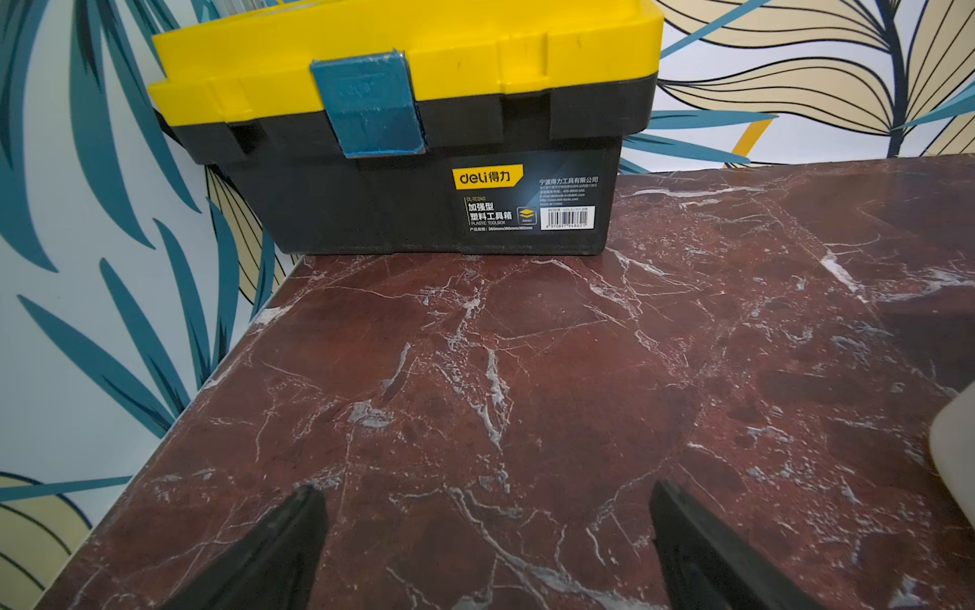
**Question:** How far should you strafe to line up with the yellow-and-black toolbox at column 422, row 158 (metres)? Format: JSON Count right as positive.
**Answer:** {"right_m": -0.048}

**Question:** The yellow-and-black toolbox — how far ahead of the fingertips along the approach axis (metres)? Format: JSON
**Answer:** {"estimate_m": 0.213}

